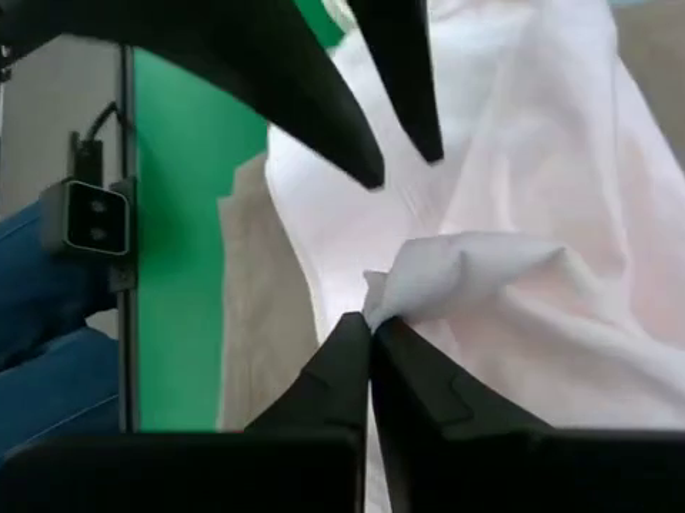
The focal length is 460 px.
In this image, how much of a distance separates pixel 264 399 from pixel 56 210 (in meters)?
0.191

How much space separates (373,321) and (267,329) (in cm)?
8.8

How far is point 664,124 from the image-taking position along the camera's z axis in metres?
0.126

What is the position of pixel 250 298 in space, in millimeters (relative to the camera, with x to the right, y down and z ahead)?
(-37, 17, 182)

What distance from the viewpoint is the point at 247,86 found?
8.6 centimetres

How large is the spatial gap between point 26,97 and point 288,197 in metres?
2.091

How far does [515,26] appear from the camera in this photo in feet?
0.463

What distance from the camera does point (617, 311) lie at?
117 millimetres

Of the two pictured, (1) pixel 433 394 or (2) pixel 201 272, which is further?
(2) pixel 201 272

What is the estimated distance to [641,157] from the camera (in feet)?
0.407

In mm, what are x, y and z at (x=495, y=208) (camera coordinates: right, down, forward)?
(44, -14, 134)

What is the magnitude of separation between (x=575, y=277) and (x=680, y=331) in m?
0.026

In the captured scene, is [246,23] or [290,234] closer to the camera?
[246,23]

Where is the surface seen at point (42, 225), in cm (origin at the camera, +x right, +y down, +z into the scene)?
(-18.1, -1.8, 26.9)

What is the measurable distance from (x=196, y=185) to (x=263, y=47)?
0.225m

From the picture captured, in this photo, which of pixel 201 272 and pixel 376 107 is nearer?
pixel 376 107

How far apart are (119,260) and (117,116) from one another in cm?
11.3

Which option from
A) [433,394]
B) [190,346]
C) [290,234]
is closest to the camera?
[433,394]

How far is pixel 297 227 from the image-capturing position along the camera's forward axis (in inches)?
6.51

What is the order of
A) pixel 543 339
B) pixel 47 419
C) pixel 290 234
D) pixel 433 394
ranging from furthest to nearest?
pixel 47 419 → pixel 290 234 → pixel 543 339 → pixel 433 394

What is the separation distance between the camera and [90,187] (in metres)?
0.282

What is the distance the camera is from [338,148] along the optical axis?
0.324 ft

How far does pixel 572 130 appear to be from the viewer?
0.127 m
